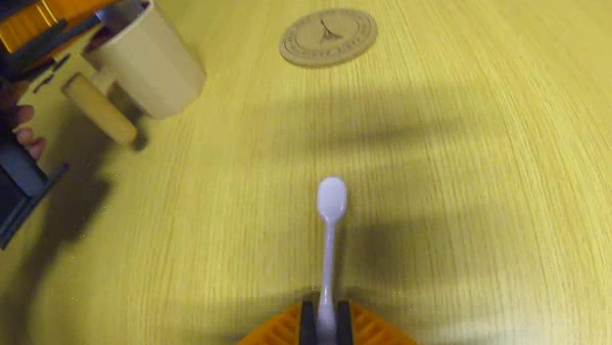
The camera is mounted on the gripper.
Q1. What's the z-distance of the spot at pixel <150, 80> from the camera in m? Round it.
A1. Roughly 0.23 m.

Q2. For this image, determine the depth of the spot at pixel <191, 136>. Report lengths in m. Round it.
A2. Roughly 0.25 m.

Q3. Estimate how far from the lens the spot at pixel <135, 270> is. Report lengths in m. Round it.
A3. Roughly 0.21 m.

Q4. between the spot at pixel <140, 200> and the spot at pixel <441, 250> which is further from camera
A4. The spot at pixel <140, 200>.

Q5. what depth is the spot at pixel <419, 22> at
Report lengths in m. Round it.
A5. Roughly 0.25 m.

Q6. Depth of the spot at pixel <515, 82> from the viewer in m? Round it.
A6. Roughly 0.19 m.

